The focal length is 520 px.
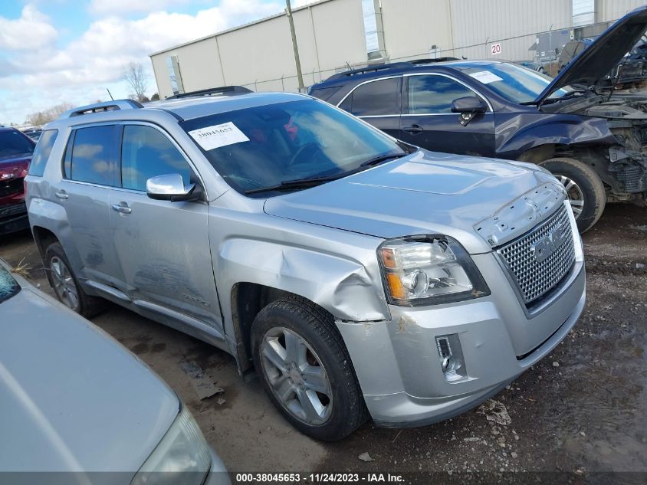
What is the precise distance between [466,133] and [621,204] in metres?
2.09

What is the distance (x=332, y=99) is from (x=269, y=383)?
450cm

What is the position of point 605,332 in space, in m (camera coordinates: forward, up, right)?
(3.40, -0.59, 1.85)

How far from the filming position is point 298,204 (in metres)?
2.65

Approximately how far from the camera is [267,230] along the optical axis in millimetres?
2574

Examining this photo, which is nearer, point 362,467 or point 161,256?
point 362,467

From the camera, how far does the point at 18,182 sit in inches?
313

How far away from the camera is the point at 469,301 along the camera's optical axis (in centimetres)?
220

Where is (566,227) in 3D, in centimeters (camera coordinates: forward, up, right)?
(283, 8, 133)

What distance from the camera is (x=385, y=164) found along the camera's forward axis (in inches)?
127

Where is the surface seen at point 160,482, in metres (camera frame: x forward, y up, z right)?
(1.52, -0.70, -0.48)

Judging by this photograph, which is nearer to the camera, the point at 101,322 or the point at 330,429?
the point at 330,429

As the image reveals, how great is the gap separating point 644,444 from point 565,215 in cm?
118

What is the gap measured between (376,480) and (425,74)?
4.54 m

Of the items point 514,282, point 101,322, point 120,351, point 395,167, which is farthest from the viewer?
point 101,322

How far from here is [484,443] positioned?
8.46ft

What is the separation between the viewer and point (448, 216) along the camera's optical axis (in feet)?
7.62

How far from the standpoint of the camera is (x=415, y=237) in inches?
87.6

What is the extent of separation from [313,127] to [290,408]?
71.4 inches

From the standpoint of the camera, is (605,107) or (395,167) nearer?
(395,167)

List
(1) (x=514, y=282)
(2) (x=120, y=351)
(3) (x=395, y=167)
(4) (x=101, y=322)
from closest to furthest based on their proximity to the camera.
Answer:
(2) (x=120, y=351) → (1) (x=514, y=282) → (3) (x=395, y=167) → (4) (x=101, y=322)

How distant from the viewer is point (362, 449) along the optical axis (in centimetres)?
265

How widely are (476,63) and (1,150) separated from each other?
25.7 ft
